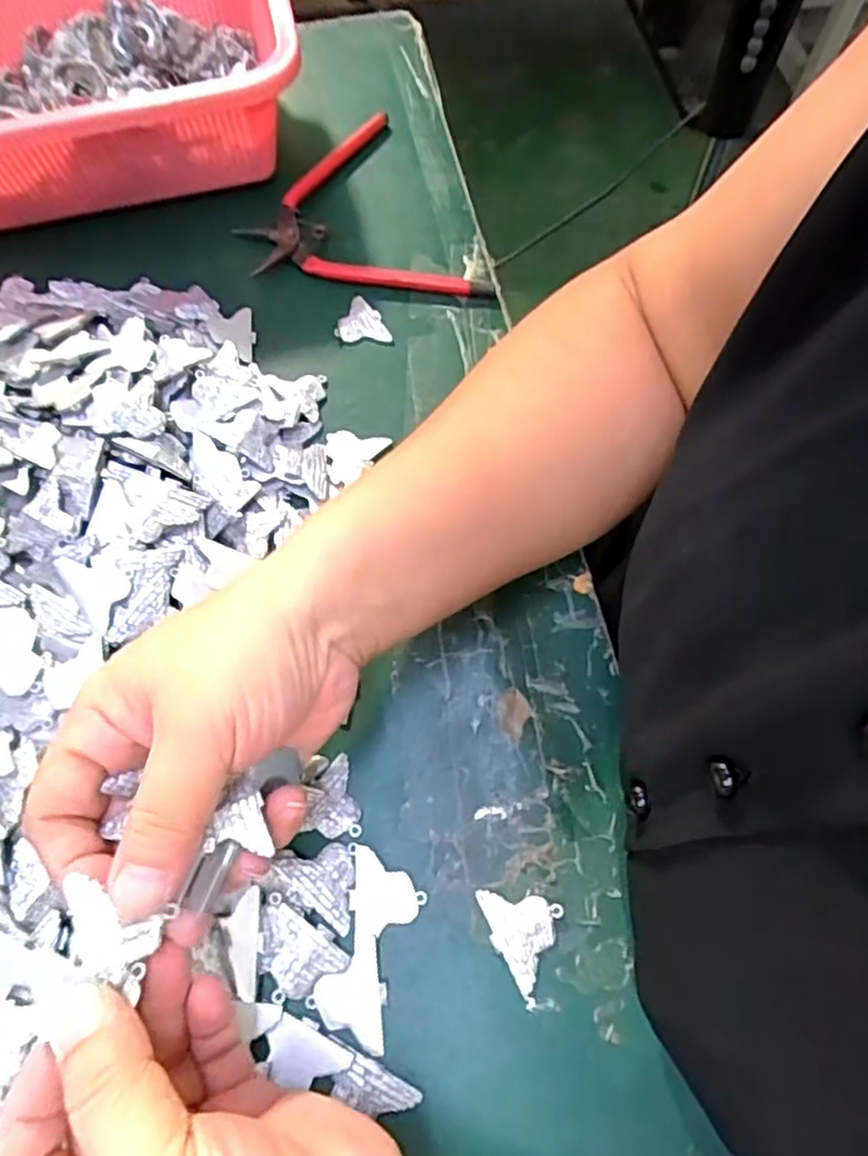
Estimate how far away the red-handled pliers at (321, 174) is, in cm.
40.6
